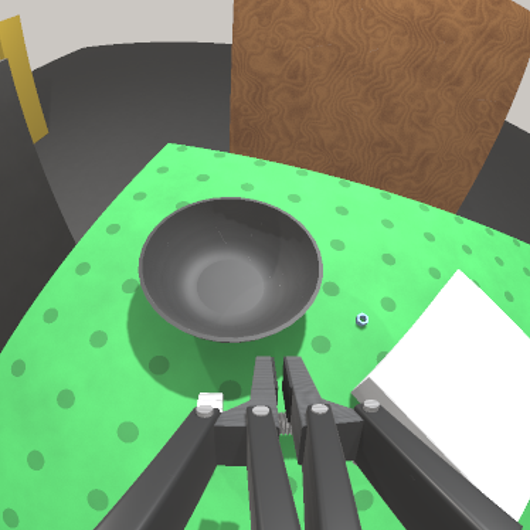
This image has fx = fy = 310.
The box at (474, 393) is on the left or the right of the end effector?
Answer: right
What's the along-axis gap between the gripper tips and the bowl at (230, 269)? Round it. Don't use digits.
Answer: fifteen centimetres
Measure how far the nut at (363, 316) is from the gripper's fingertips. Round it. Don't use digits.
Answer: fifteen centimetres
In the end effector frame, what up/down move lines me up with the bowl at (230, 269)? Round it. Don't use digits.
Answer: two centimetres up
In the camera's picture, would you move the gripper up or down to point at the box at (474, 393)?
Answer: down
